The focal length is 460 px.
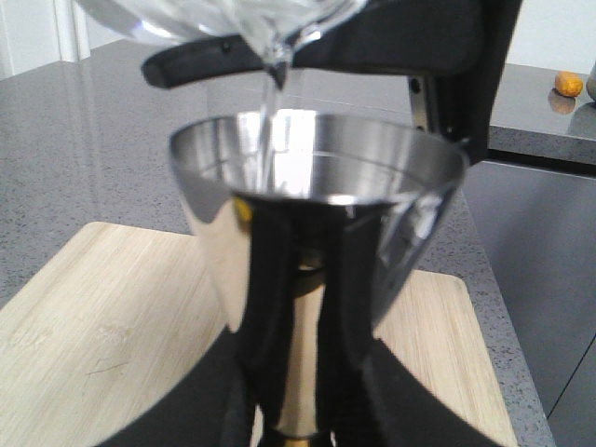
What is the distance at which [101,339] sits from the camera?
9.87 inches

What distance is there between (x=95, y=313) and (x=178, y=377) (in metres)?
0.069

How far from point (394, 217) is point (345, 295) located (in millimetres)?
14

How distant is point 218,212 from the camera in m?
0.064

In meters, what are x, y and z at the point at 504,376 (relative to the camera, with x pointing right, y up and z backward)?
(0.125, -0.104, -0.282)

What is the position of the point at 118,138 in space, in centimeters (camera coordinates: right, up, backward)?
(-20.7, 7.6, -53.0)

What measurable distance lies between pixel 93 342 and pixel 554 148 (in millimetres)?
729

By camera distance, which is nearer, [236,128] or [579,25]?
[236,128]

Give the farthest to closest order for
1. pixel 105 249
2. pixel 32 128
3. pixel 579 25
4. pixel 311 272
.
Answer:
1. pixel 579 25
2. pixel 32 128
3. pixel 105 249
4. pixel 311 272

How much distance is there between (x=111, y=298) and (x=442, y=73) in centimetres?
23.9

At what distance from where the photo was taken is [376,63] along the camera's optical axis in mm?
105

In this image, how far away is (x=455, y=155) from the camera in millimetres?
103

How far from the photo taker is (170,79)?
0.310 feet

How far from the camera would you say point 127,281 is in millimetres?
293

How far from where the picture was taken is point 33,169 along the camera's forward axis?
446mm

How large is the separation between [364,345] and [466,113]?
0.281 feet

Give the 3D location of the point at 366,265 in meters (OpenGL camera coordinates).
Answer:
(0.009, -0.009, -0.064)

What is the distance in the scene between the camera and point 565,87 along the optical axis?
0.954 meters

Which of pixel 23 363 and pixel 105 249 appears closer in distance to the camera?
pixel 23 363

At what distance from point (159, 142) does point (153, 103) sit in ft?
0.453

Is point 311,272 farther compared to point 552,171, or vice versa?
point 552,171

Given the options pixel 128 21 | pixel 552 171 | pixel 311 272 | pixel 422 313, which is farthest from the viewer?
pixel 552 171

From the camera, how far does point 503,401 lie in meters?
0.242
